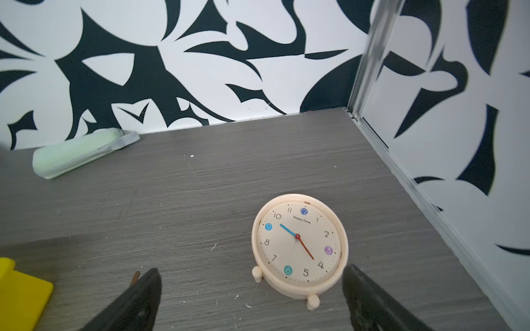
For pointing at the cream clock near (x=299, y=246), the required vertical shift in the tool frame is down.
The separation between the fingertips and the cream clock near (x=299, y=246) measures 15.8 centimeters.
